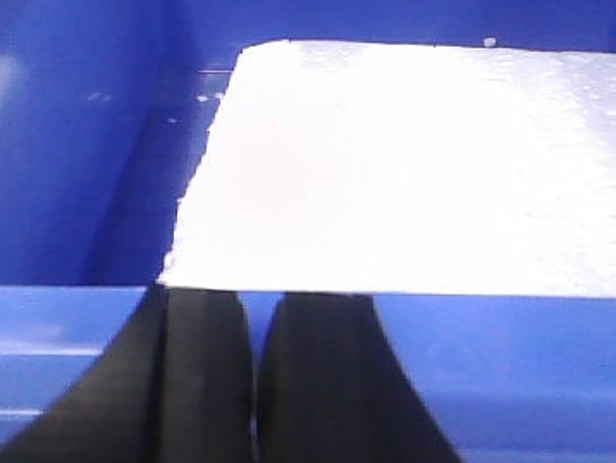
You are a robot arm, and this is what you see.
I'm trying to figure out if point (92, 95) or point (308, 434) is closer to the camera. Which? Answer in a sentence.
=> Between point (92, 95) and point (308, 434), the lens is nearest to point (308, 434).
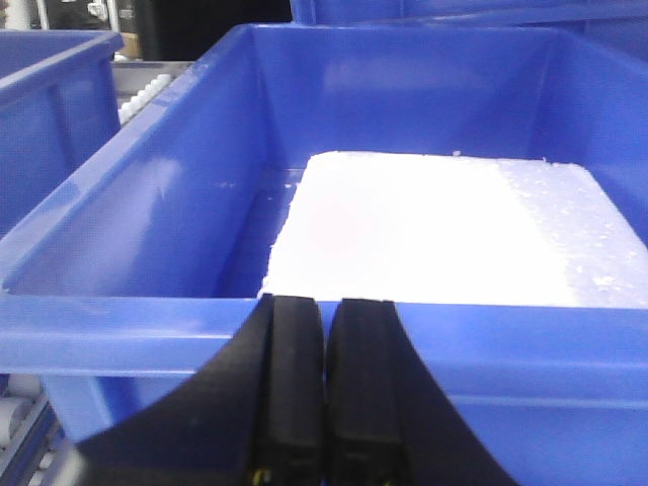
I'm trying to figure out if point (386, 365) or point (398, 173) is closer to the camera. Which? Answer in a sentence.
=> Between point (386, 365) and point (398, 173), the lens is nearest to point (386, 365).
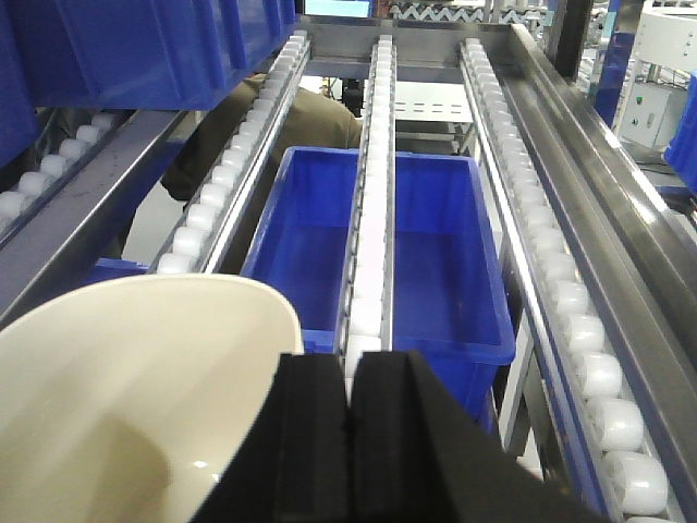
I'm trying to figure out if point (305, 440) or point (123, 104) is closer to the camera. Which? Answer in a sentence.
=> Between point (305, 440) and point (123, 104), the lens is nearest to point (305, 440).
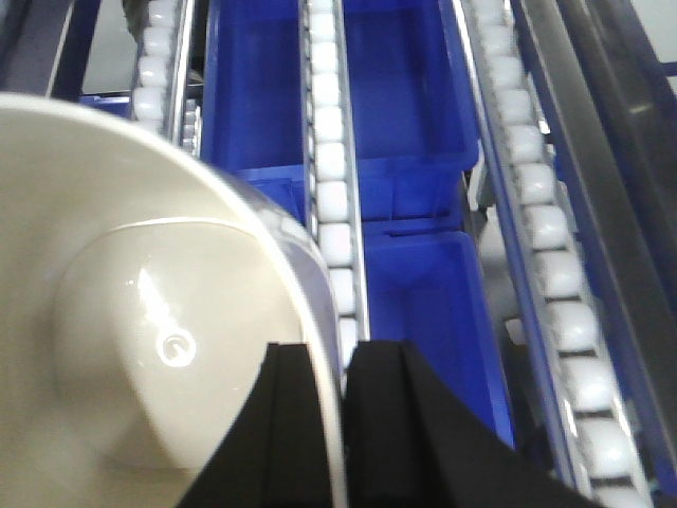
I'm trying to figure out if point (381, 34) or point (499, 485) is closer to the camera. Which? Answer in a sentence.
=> Between point (381, 34) and point (499, 485), the lens is nearest to point (499, 485).
